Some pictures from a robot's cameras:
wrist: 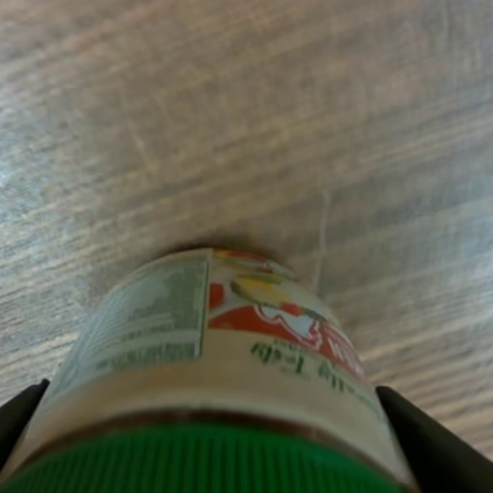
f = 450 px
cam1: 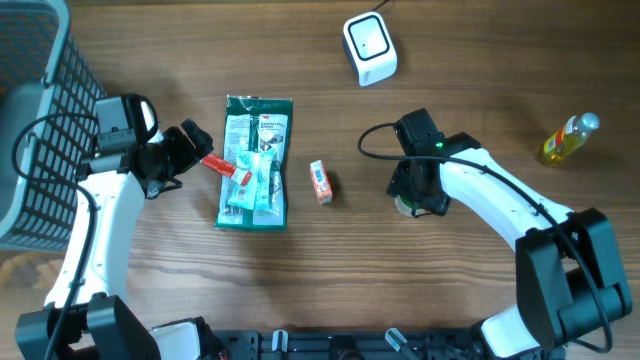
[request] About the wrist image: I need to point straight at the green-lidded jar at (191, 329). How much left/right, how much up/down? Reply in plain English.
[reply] 0.003 m left and 0.027 m up in the end effector's frame.
